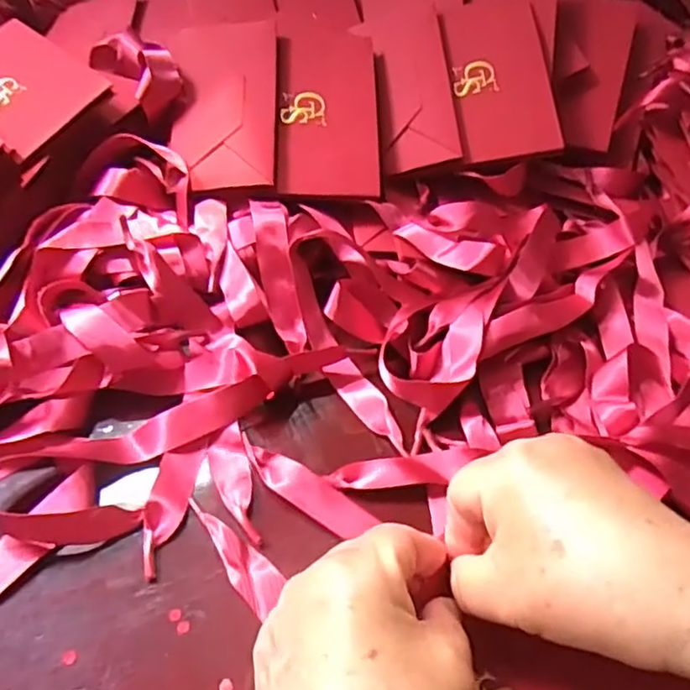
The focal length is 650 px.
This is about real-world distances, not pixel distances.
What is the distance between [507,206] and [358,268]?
0.452 feet

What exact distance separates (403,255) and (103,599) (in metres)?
0.264

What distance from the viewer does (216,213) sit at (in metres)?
0.416

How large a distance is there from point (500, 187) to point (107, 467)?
0.324 meters

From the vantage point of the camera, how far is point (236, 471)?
33.7 centimetres

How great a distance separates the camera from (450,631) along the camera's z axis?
0.789 ft

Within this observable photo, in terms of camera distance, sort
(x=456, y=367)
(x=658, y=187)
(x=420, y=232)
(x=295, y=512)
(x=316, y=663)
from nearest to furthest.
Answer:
(x=316, y=663)
(x=295, y=512)
(x=456, y=367)
(x=420, y=232)
(x=658, y=187)

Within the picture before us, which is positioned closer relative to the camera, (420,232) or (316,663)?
(316,663)

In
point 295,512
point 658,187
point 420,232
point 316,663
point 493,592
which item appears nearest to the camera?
point 316,663

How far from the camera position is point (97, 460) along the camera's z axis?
12.61 inches

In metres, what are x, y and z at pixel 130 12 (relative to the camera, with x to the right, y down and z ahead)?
(-0.188, -0.292, 0.567)

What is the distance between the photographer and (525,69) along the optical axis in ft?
1.565

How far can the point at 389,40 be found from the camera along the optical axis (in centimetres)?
49.3

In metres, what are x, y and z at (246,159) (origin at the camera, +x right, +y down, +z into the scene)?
(-0.065, -0.122, 0.422)

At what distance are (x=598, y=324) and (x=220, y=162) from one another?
26.8cm

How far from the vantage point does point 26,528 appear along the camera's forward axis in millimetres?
296

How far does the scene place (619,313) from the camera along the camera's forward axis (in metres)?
0.414

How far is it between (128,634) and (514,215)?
1.191ft

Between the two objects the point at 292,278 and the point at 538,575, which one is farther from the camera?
the point at 292,278

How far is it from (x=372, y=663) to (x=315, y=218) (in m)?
0.288

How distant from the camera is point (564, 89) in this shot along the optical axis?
506 mm

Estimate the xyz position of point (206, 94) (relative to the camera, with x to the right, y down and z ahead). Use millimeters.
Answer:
(-97, -175, 450)

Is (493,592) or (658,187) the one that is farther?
(658,187)
